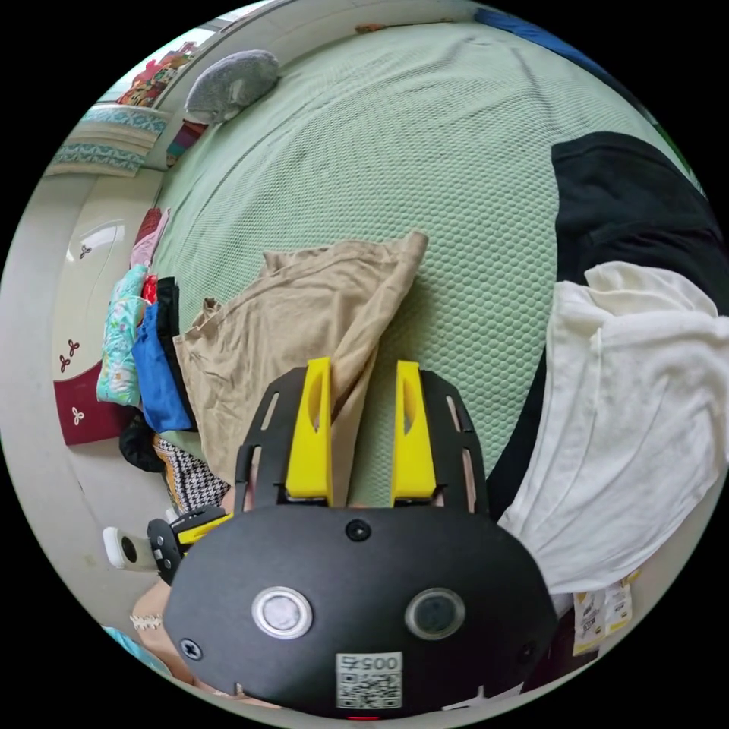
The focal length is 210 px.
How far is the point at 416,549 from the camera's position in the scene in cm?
4.0

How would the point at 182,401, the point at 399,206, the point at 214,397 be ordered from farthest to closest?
the point at 182,401 → the point at 214,397 → the point at 399,206

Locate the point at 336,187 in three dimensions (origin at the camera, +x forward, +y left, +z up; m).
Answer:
(0.193, 0.035, 0.210)

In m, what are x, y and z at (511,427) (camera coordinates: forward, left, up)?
(0.151, -0.123, -0.050)

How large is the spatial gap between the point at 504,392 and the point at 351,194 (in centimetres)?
24.8

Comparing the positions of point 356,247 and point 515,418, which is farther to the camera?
point 356,247

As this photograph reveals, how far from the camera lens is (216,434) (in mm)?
356

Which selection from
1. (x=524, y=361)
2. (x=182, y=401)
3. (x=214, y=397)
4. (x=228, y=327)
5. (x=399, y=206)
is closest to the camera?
(x=524, y=361)

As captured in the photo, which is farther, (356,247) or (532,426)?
(356,247)

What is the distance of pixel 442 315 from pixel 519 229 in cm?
10.1

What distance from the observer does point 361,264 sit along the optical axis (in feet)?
0.585

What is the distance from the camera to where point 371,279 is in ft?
0.583

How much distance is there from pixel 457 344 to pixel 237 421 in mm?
358

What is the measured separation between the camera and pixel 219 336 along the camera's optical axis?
31.2 cm

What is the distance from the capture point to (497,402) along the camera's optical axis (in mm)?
154

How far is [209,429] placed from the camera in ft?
1.198

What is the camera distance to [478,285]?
14.8 centimetres

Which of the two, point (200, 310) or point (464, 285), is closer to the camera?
point (464, 285)

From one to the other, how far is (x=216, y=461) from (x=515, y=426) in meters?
0.537

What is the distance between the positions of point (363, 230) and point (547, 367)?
199 millimetres

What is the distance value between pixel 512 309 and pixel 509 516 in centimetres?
16.4

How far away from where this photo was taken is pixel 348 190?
0.611 ft

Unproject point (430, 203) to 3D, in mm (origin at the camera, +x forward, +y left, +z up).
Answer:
(152, -57, 149)
